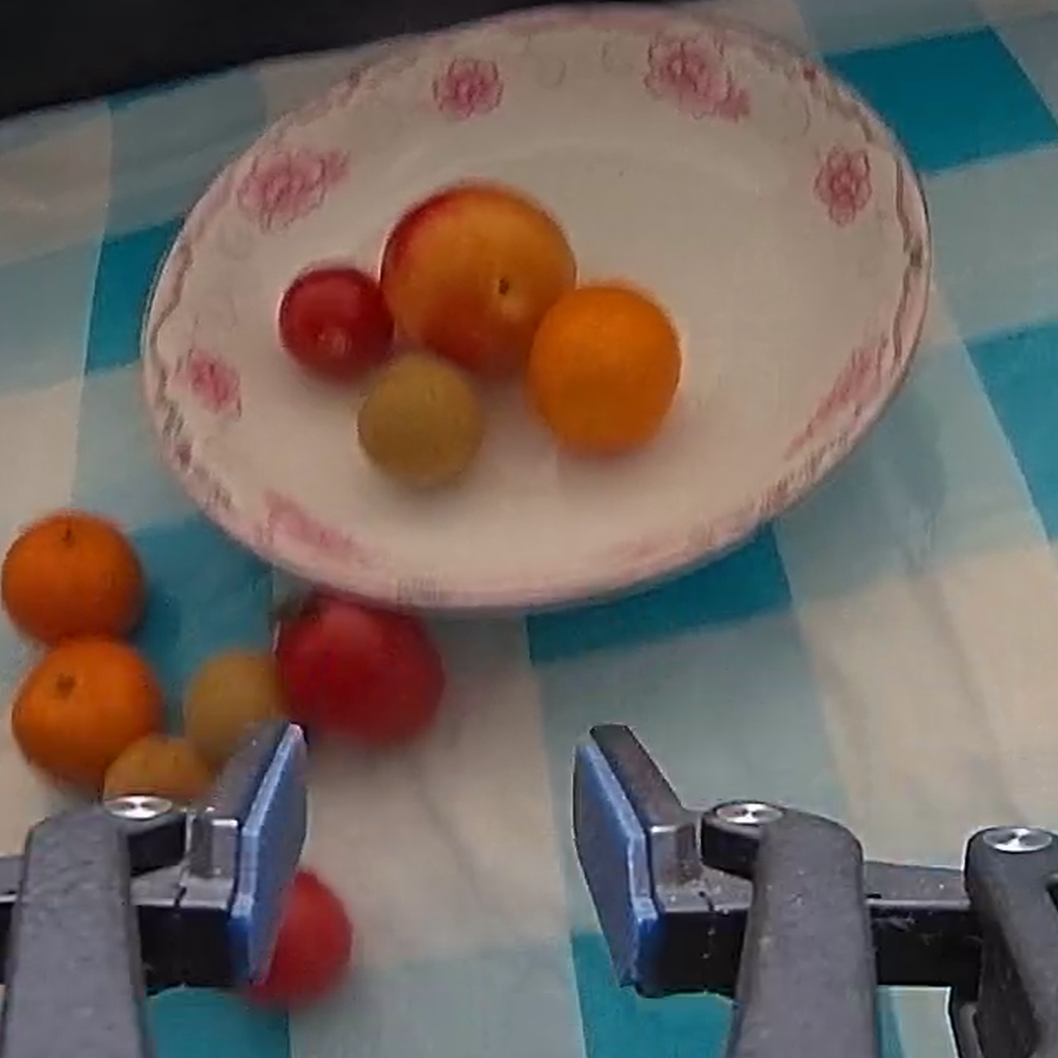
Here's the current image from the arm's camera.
1. How wide is the peach at pixel (474, 266), so I know how far to open the claw, in inches? Answer in a sentence.
It's about 1.5 inches across.
2. What depth would a depth sensor at the camera report for the white flowered plate at pixel (705, 168), in inches? Tell me briefly.
Maybe 12.0 inches.
3. Edge to edge, how wide is the orange at pixel (603, 371), in inches? Tell me briefly.
1.3 inches wide.
4. What's the z-distance of the peach at pixel (474, 266) from the camera, in inches? Tell me briefly.
Approximately 10.4 inches.
